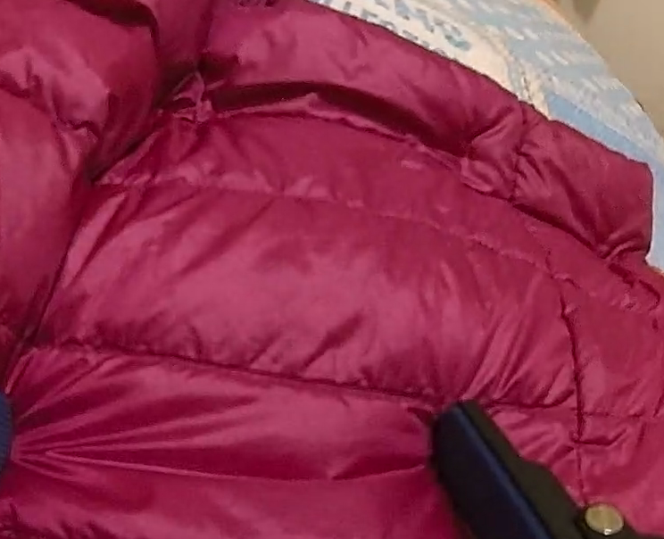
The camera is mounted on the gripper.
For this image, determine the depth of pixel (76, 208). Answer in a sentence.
It's 105 mm away.
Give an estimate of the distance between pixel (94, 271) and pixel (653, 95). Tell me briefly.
Approximately 2128 mm.
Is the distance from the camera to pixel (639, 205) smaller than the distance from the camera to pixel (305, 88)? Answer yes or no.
No.
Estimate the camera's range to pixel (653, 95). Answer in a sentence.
I'd estimate 1699 mm.
